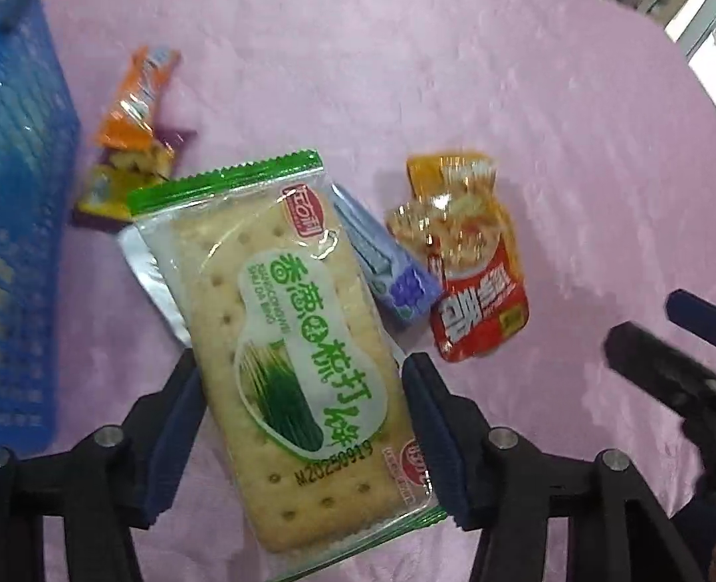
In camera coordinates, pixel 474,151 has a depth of 23.8cm.
